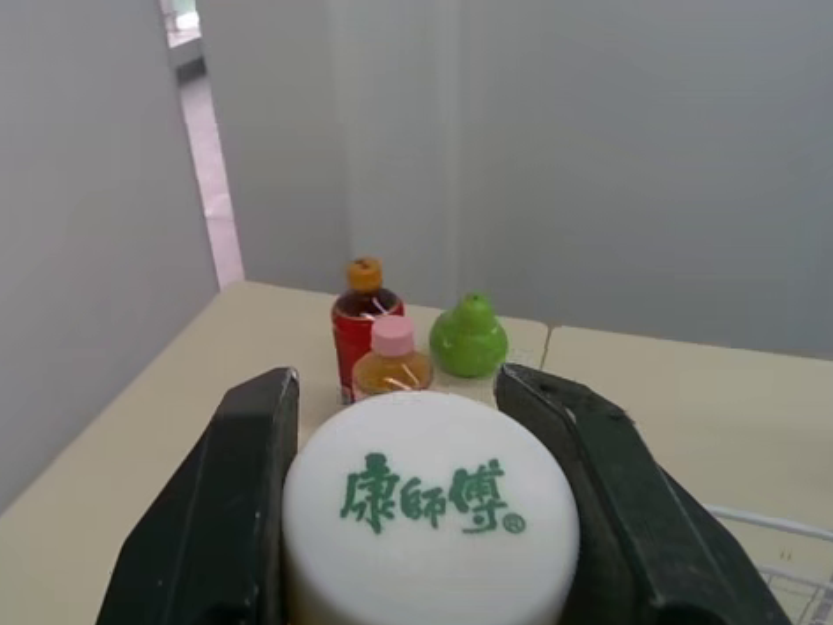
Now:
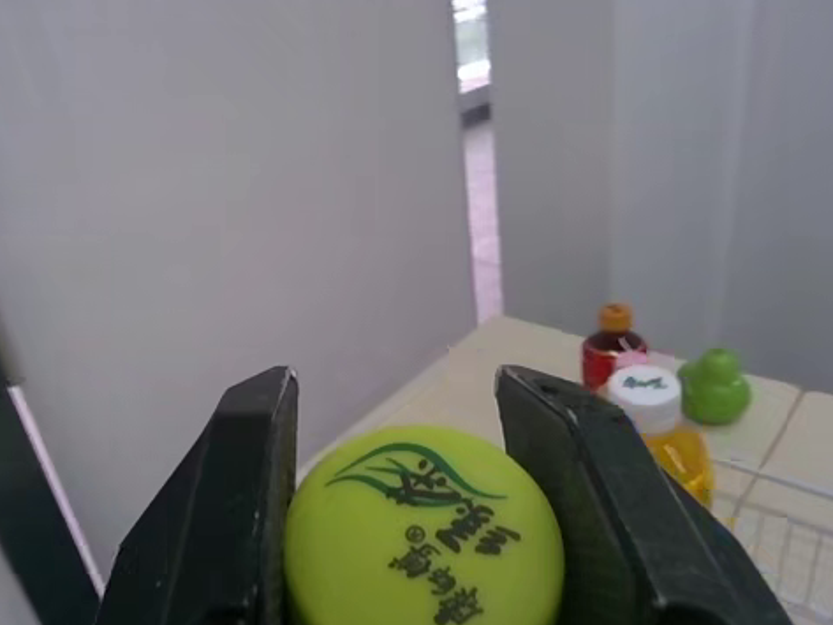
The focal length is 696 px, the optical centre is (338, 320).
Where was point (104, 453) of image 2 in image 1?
out of view
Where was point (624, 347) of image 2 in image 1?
[379, 309]
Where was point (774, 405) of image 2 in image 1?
[528, 347]
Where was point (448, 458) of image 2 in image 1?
moved
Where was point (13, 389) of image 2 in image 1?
out of view
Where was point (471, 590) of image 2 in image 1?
moved
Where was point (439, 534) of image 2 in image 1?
moved
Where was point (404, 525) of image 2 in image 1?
moved
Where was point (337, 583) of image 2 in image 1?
moved
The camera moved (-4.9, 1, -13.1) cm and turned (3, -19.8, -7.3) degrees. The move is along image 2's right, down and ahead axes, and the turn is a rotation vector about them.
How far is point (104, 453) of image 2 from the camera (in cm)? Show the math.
Same point in image 1: out of view, so can't triangulate
Depth by eye ≈ 74.1 cm
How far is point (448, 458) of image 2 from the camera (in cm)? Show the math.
Same point in image 1: it moved, so can't triangulate
Depth by eye ≈ 8.0 cm
